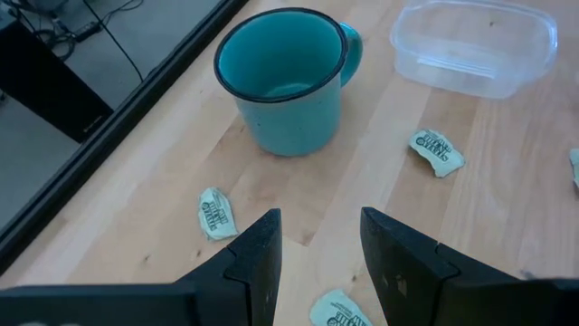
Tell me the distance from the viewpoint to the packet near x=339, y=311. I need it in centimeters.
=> 22.4 centimeters
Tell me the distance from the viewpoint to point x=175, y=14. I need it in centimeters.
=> 199.5 centimeters
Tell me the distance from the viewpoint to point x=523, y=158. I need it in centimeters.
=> 26.8 centimeters
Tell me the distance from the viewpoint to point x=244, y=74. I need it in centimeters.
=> 28.4 centimeters
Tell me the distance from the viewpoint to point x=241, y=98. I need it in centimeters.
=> 22.4 centimeters
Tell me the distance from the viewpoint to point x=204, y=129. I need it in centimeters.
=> 33.7 centimeters
